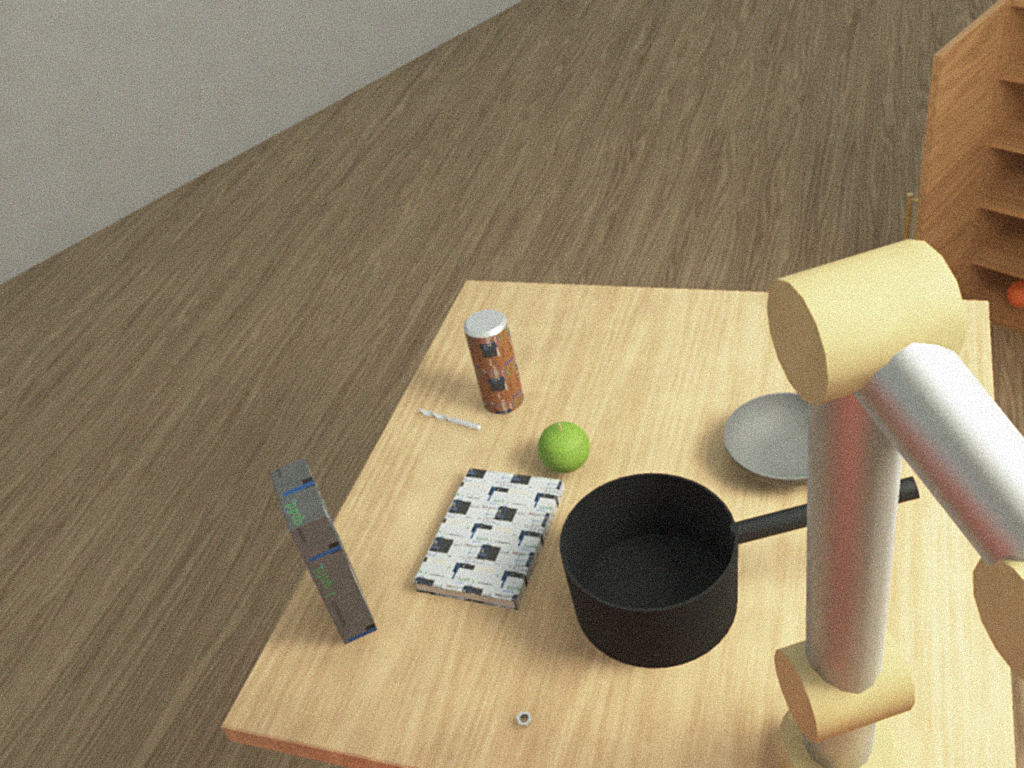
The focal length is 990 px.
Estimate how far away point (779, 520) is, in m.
0.933
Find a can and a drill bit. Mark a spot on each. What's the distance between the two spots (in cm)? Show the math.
Can: pixel (494, 361), depth ≈ 119.9 cm
Drill bit: pixel (452, 420), depth ≈ 125.9 cm
Gap across the image ≈ 9.1 cm
Depth gap = 125.9 - 119.9 = 6.0 cm
Total distance = √(gap across the image² + depth gap²) = √(9.1² + 6.0²) = 10.9 cm
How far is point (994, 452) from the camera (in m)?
0.515
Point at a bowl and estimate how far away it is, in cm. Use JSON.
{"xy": [770, 438], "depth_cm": 114.5}
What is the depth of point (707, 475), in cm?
112.5
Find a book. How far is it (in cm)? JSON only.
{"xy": [490, 538], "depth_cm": 109.0}
